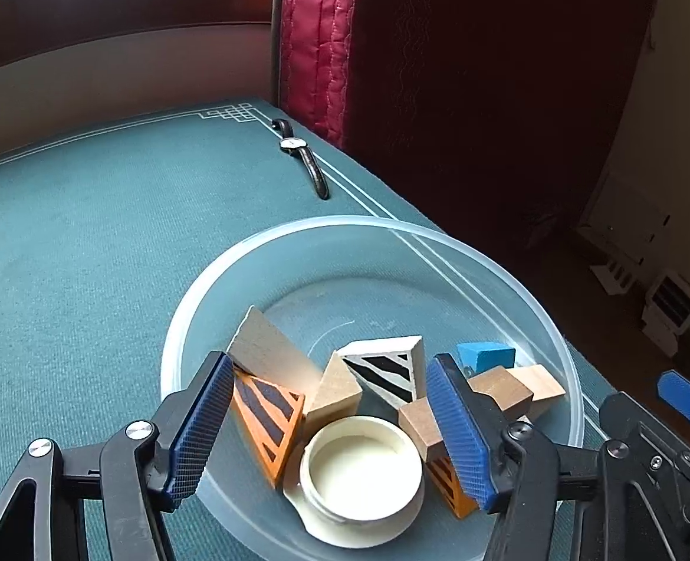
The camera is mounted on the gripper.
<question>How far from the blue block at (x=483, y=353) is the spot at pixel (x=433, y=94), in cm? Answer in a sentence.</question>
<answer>A straight line from the spot at pixel (x=433, y=94) to the blue block at (x=483, y=353) would be 37.8 cm long.</answer>
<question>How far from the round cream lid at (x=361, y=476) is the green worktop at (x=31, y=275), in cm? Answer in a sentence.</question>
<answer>A straight line from the green worktop at (x=31, y=275) to the round cream lid at (x=361, y=476) would be 26.5 cm long.</answer>
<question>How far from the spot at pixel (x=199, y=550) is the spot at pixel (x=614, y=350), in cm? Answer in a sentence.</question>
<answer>A straight line from the spot at pixel (x=614, y=350) to the spot at pixel (x=199, y=550) would be 162.2 cm long.</answer>
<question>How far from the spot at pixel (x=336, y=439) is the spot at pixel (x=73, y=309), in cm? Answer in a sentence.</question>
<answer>A straight line from the spot at pixel (x=73, y=309) to the spot at pixel (x=336, y=439) would be 18.7 cm long.</answer>
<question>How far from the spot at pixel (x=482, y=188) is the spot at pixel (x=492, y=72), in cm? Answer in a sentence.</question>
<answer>A straight line from the spot at pixel (x=492, y=72) to the spot at pixel (x=482, y=188) would be 24.7 cm long.</answer>
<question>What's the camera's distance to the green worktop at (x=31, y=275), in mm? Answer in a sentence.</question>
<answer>The green worktop at (x=31, y=275) appears at a camera distance of 199 mm.</answer>
